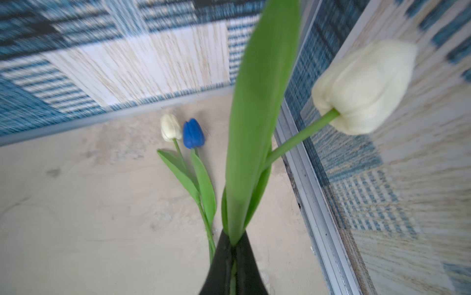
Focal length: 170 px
0.7 in wide hole, the blue tulip at (193, 133) pass or not
no

How far into the scene is the white tulip at (364, 86), counting from the camera? (in inches) Roughly is fine.
about 3 in

I want to know how far the blue tulip at (193, 133) is from the camera. (in inches) Roughly is fine.
about 10 in

